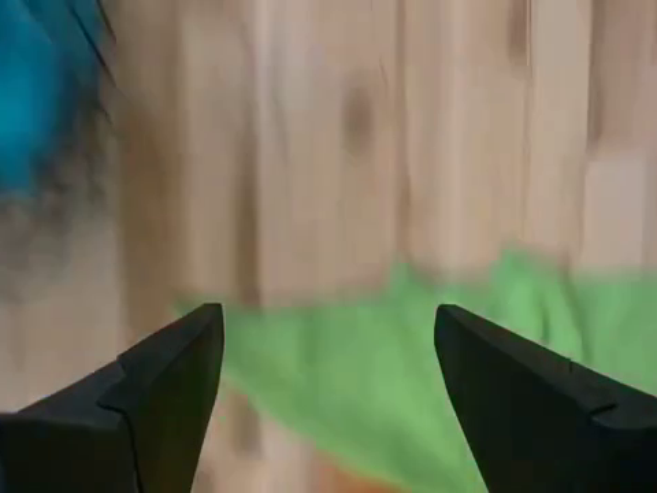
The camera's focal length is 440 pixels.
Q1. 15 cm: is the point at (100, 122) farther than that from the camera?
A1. Yes.

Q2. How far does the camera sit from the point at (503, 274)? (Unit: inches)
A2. Approximately 12.6 in.

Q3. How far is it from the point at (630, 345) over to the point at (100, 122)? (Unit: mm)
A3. Approximately 400 mm.

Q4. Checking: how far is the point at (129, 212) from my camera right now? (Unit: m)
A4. Approximately 0.274 m.

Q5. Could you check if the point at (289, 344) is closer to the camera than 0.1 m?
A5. No.

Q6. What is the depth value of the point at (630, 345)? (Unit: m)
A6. Approximately 0.339 m.

